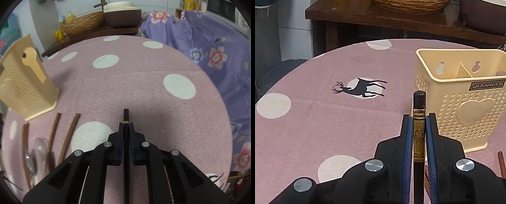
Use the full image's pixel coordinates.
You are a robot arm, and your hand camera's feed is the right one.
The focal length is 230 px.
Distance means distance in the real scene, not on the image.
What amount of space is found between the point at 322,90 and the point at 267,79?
55.3cm

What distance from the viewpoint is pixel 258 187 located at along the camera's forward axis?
0.907ft

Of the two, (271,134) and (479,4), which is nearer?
(271,134)

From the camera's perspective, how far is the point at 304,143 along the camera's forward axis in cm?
35.0

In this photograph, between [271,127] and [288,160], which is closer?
[288,160]

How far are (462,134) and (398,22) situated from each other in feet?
1.900

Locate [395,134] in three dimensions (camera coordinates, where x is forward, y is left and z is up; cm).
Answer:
(38.1, -2.4, -5.4)

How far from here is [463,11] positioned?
768 millimetres

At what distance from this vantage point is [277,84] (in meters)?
0.451

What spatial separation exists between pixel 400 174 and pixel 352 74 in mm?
434

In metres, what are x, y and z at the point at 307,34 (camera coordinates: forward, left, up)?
(0.941, 0.323, 0.277)

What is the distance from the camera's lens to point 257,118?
1.222 feet

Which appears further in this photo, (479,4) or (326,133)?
(479,4)

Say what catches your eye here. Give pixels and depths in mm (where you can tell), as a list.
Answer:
- black chopstick (419, 111)
- table (306, 129): 370 mm
- holder (470, 100): 267 mm

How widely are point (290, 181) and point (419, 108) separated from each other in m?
0.250

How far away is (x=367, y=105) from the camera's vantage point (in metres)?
0.429

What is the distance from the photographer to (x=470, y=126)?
309 millimetres

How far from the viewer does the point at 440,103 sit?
0.856 ft
